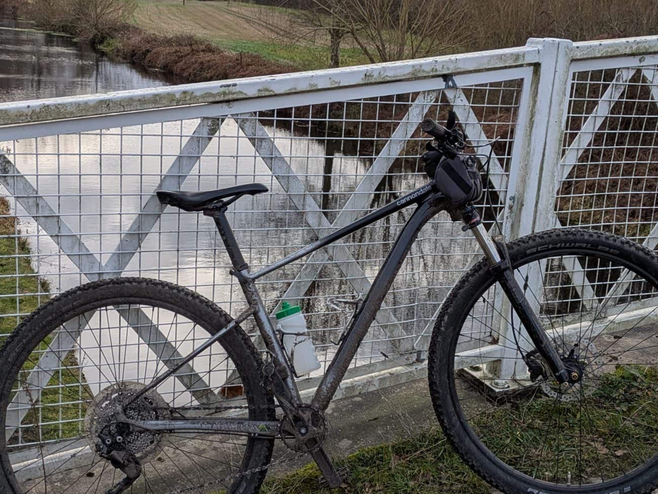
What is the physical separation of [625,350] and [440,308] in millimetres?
1106

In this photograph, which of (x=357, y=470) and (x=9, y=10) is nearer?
(x=357, y=470)

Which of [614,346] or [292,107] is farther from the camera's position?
[614,346]

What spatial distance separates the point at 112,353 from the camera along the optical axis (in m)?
3.16

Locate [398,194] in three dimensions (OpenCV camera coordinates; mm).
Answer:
(306, -229, 3966)

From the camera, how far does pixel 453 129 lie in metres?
2.84

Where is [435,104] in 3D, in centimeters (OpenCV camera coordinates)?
(40, -53, 337)

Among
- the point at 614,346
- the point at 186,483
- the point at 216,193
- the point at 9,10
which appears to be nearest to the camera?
the point at 216,193

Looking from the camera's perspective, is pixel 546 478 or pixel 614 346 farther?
pixel 614 346

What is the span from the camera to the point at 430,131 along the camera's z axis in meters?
2.77

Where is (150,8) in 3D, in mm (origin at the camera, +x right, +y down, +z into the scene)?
(-9585, -12760, 49286)

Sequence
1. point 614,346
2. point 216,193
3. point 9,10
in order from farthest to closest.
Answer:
point 9,10
point 614,346
point 216,193

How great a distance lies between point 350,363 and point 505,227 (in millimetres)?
919

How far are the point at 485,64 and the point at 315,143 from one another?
2.46 ft

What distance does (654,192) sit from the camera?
3828mm

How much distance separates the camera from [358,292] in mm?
3301

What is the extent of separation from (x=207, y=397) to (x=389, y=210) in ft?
2.94

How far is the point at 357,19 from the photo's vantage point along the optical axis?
18194mm

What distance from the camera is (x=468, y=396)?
377 cm

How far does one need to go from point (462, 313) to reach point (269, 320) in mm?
663

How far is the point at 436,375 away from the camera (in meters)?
2.93

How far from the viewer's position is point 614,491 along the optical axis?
2926 millimetres

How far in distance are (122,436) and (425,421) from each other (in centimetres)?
135
